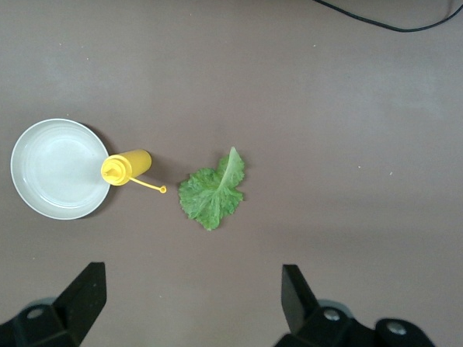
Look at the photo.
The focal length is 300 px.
- With x set to the leaf @ (210, 197)'s center column, would img[:, x:] contain the yellow squeeze bottle @ (120, 168)'s center?
= no
- Cutting the photo along a vertical line between the yellow squeeze bottle @ (120, 168) and the leaf @ (210, 197), which half, left or right, would the leaf @ (210, 197) end up in?
= right
